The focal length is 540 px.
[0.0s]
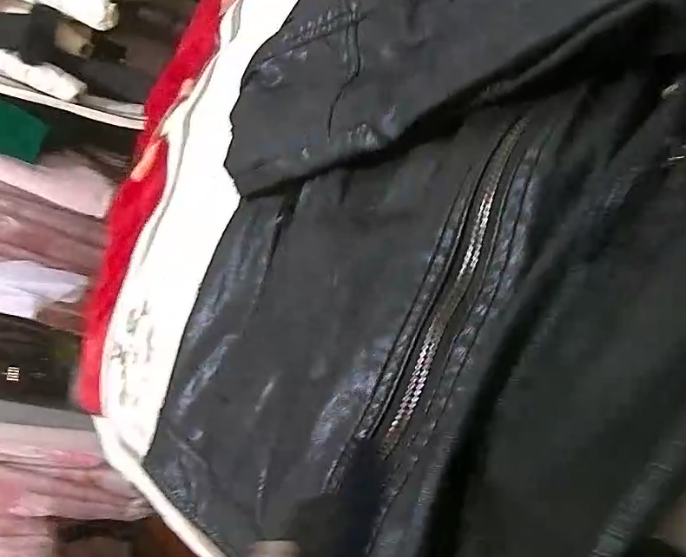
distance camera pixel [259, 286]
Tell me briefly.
I'd say 0.327 m.
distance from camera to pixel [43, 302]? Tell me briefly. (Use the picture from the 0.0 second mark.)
That's 1.912 m.
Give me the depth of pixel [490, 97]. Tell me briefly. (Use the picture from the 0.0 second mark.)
Its depth is about 0.198 m.
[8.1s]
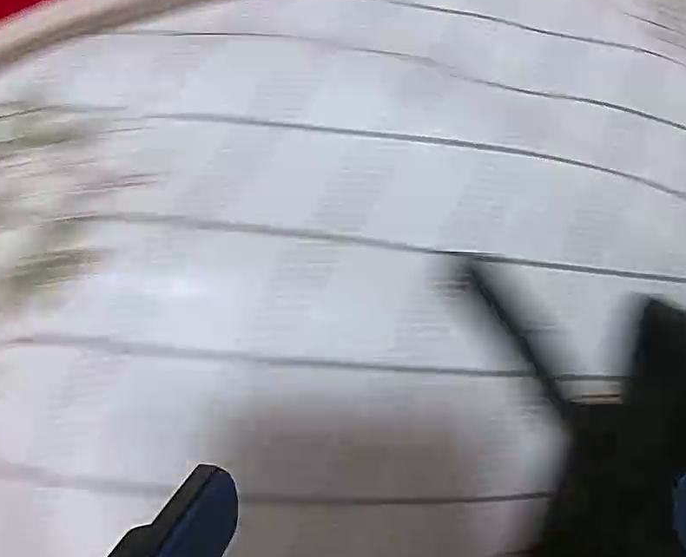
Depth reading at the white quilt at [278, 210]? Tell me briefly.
About 0.226 m.
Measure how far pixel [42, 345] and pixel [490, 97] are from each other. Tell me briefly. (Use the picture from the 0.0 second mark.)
Roughly 2.323 m.
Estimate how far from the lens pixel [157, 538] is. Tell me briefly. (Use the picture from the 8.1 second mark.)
0.080 m, roughly.
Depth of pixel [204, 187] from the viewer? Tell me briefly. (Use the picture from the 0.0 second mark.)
About 0.494 m from the camera.
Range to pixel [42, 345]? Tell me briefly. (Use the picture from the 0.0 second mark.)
Estimated at 2.036 m.
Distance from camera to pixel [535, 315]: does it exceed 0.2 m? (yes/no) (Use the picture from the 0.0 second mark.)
no
